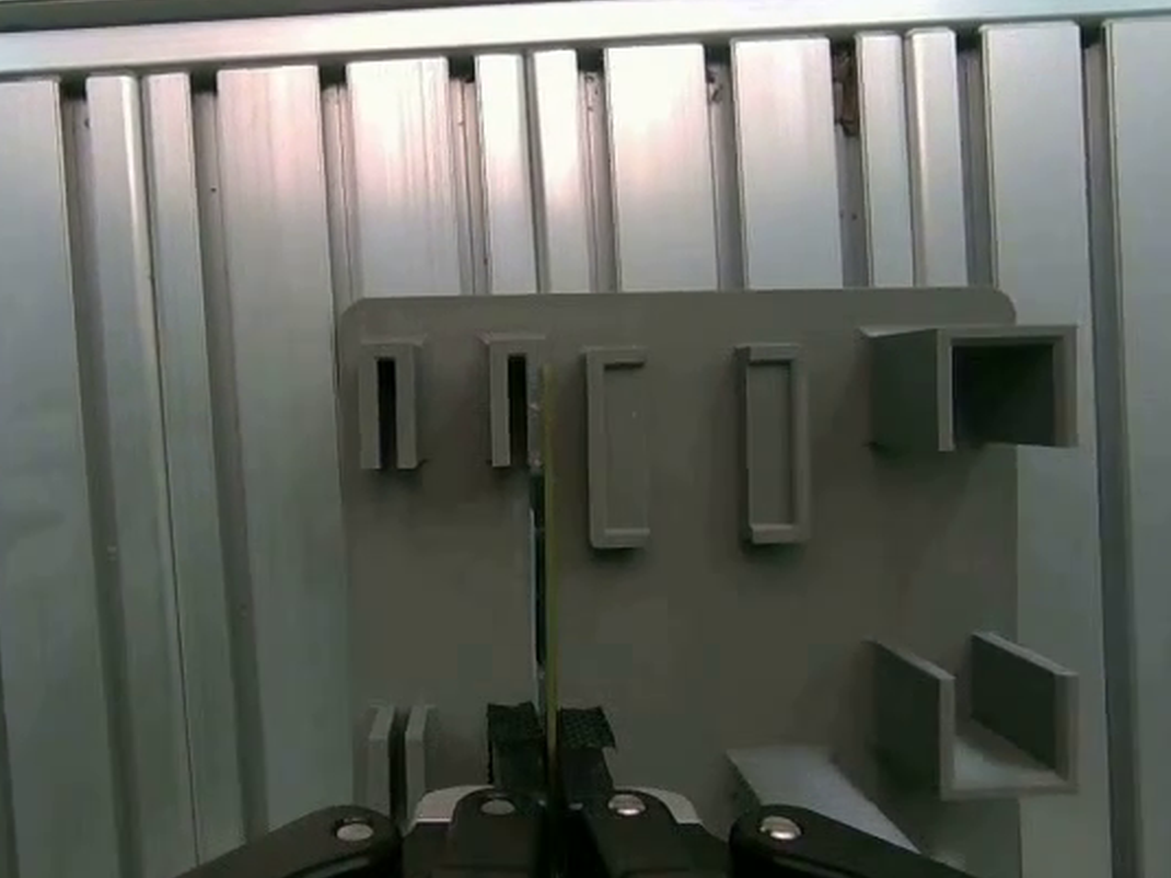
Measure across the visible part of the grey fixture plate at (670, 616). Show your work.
Real span ≈ 20.4 cm
Edge pixels: (350, 565), (1015, 553)
Apparent span = √((1015 − 350)² + (565 − 553)²) = 665 px
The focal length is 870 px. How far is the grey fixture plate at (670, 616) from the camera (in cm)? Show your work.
Distance = focal length × real span ÷ apparent span = 870 × 20.4 ÷ 665 = 26.7 cm
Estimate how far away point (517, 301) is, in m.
0.26
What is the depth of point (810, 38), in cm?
26.9
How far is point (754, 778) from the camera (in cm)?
25.2
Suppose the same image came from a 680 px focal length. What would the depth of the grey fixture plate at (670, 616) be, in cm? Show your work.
Distance = focal length × real span ÷ apparent span = 680 × 20.4 ÷ 665 = 20.9 cm
